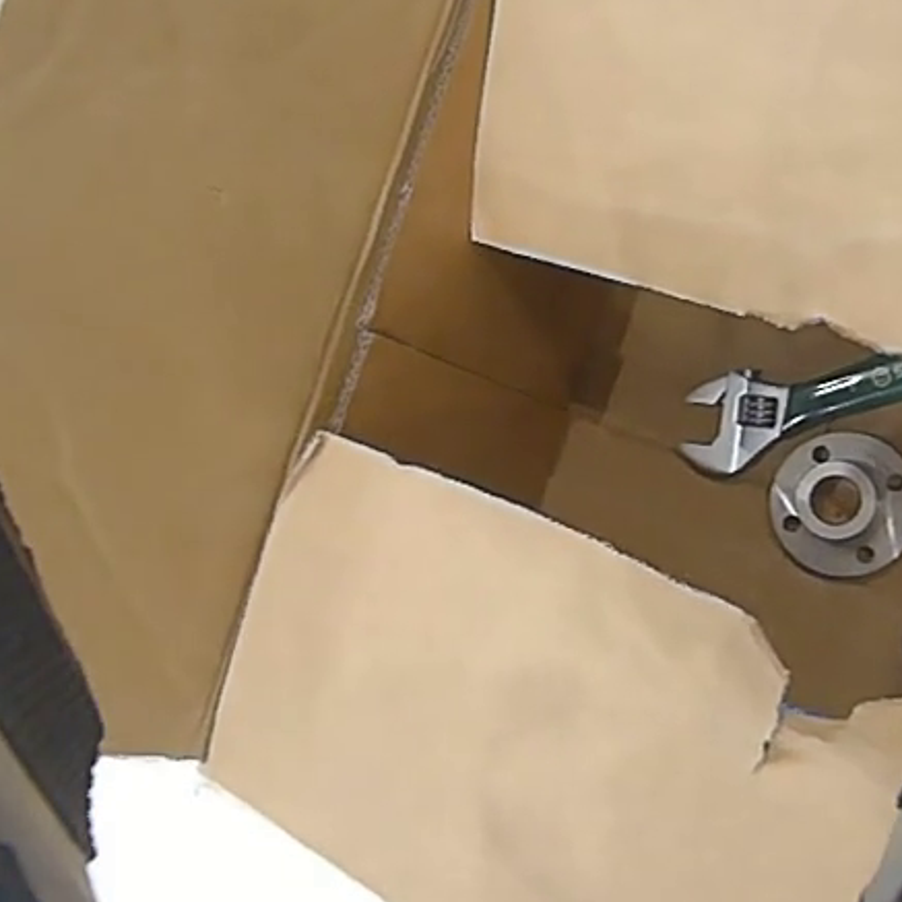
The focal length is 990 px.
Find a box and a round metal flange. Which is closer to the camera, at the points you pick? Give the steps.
Box: pixel (525, 671), depth ~ 26.4 cm
Round metal flange: pixel (847, 504), depth ~ 38.1 cm
Comparison: 26.4 < 38.1
Answer: box
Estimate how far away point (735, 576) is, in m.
0.40
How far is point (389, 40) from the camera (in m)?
0.30
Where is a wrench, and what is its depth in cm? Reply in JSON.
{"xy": [764, 413], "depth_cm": 40.0}
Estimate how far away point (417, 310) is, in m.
0.34
